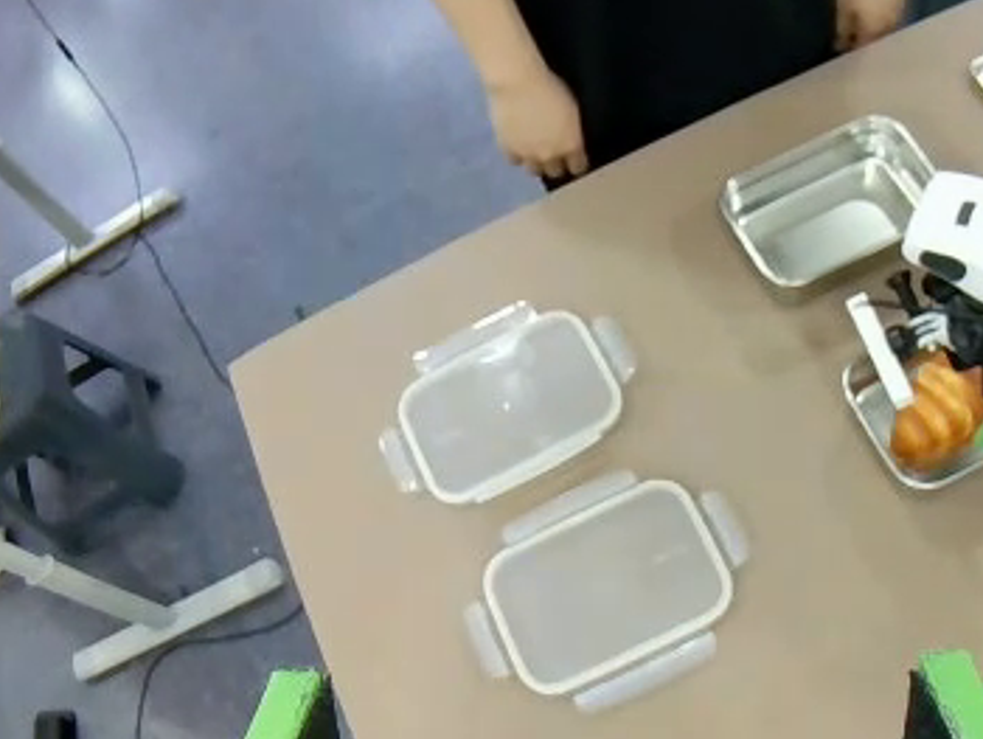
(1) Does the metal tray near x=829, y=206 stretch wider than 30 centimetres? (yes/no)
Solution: no
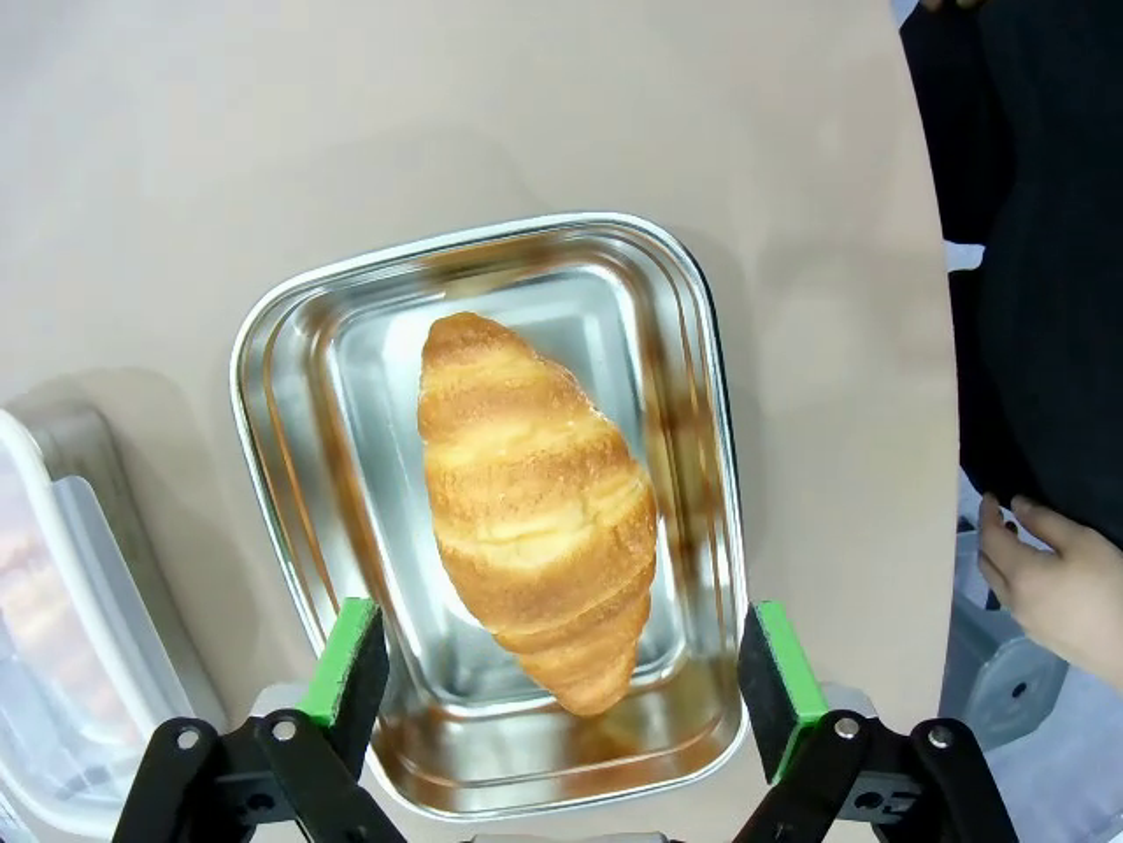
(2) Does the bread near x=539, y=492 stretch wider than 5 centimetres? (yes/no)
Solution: yes
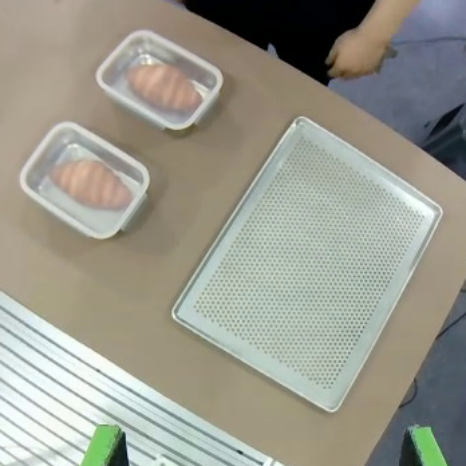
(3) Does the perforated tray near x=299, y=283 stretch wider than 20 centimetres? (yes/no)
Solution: yes
